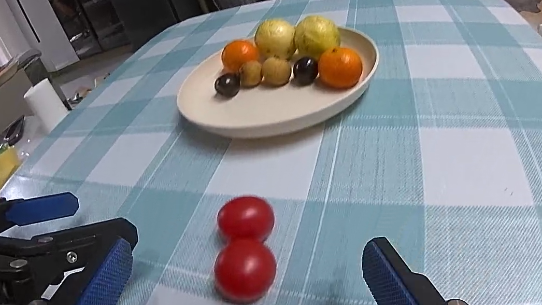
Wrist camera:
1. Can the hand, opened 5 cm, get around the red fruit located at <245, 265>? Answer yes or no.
yes
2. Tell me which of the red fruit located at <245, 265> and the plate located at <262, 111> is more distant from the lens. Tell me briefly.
The plate, I'd say.
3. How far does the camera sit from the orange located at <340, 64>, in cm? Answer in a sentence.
It's about 25.1 cm away.
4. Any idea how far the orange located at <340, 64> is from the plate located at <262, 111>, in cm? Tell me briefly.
Looks like 8.0 cm.
